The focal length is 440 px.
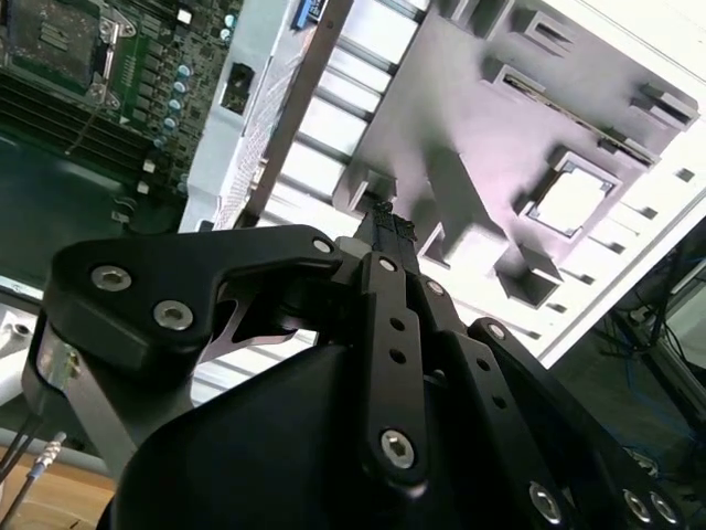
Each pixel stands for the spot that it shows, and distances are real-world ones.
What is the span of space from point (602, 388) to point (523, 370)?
1849 millimetres

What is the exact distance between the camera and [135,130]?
0.341 metres

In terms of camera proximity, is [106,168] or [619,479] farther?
[106,168]

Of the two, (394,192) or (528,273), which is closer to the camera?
(394,192)

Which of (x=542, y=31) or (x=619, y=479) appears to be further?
(x=542, y=31)

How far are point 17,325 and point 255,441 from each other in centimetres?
49.1

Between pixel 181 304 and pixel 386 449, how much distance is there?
4.2cm

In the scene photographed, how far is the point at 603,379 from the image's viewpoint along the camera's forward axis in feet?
5.324

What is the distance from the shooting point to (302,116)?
0.334 meters

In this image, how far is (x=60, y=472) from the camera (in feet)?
2.760

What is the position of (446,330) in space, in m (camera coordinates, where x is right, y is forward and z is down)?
(0.022, 0.104, 0.016)

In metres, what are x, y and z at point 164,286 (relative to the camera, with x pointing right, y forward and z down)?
(-0.033, 0.077, 0.004)

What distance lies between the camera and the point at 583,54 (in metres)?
0.313

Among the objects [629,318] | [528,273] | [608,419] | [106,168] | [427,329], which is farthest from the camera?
[608,419]

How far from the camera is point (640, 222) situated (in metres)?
0.389

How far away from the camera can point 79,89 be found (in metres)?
0.324

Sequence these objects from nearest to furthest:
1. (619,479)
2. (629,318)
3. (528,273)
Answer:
(619,479) → (528,273) → (629,318)

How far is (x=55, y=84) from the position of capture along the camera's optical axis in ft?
1.059

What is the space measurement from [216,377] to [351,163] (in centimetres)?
30.2

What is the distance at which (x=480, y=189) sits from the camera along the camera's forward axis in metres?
0.371

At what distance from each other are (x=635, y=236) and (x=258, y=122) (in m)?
0.358

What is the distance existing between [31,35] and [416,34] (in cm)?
27.3

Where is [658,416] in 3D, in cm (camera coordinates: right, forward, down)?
(122.3, 172.3, 61.3)
